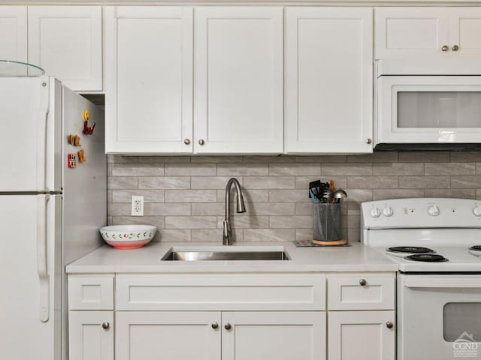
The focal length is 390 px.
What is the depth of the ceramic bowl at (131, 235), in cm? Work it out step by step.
Edges: (99, 233), (156, 233)
Actual size ≈ 30.6 cm
Apparent size = 156 - 99 = 57 px
Distance from the camera = focal length · actual size / apparent size = 390 · 30.6 / 57 = 209.4 cm
